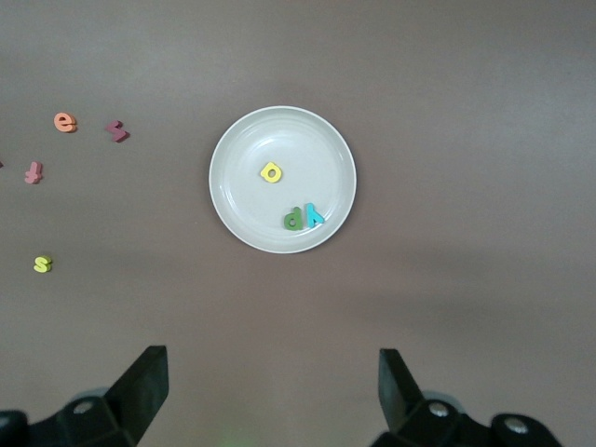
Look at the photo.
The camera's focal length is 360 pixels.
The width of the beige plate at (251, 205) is 20.1 cm.
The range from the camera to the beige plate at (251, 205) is 51.3 cm.
